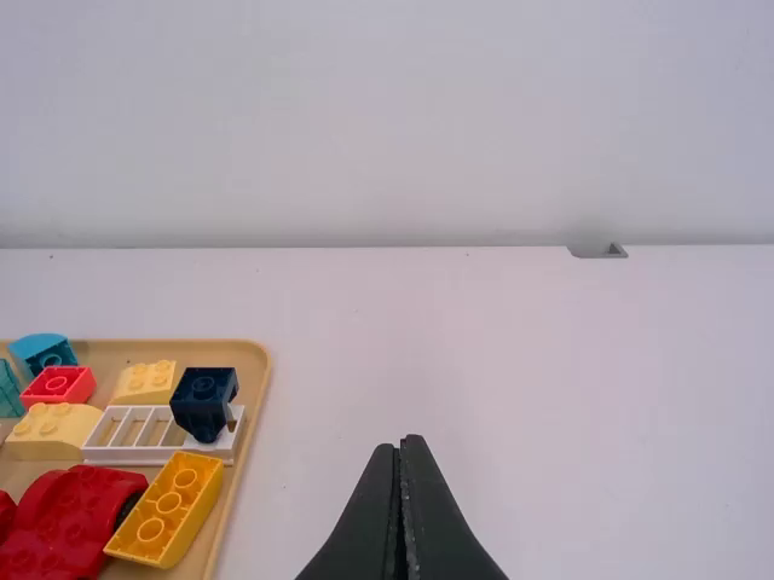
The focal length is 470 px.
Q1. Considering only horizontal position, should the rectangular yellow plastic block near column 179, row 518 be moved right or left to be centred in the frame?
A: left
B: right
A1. B: right

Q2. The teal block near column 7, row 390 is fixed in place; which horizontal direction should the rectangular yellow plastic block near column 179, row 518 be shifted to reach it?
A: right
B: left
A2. B: left

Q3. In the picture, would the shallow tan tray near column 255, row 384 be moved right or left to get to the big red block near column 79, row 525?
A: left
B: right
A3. A: left

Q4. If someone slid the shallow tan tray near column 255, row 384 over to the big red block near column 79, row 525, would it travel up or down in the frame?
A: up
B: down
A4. B: down

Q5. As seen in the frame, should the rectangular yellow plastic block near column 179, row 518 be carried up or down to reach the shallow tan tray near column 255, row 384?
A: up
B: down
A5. A: up

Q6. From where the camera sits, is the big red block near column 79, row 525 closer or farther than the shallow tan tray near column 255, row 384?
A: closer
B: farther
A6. A: closer

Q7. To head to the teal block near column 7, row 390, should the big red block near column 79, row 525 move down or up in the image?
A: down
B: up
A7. B: up

